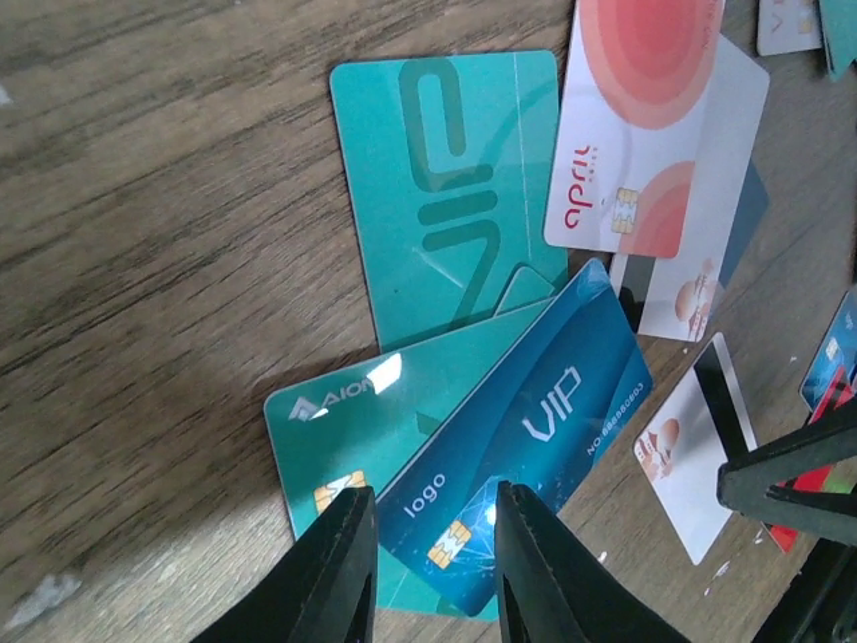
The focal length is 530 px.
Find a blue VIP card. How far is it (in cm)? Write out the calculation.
Location: (549, 409)
Edges: (414, 571), (625, 318)
Span in the image = √((625 − 414)² + (571 − 318)²) = 329 px
Physical span ≈ 8.5 cm
Distance = focal length × physical span / span in the image = 530 × 8.5 / 329 = 13.7 cm
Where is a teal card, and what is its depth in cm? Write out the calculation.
Location: (447, 139)
Edges: (440, 58), (485, 318)
Span in the image = √((485 − 440)² + (318 − 58)²) = 264 px
Physical span ≈ 5.4 cm
Distance = focal length × physical span / span in the image = 530 × 5.4 / 264 = 10.8 cm
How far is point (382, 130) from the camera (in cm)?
9.6
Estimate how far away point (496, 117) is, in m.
0.109
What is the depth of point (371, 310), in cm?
10.4
